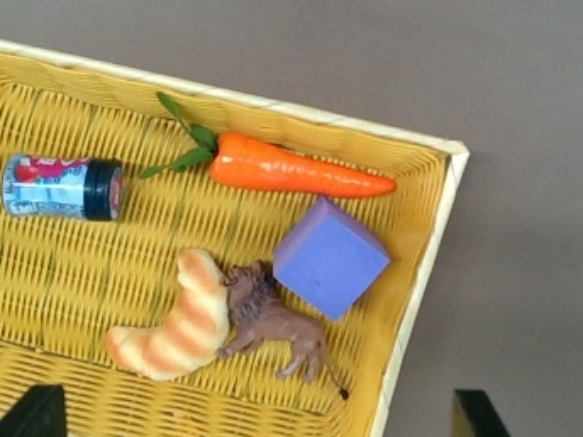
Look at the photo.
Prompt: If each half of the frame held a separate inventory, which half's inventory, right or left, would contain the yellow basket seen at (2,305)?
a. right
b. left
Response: b

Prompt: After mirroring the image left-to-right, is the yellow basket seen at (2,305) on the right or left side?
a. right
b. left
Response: a

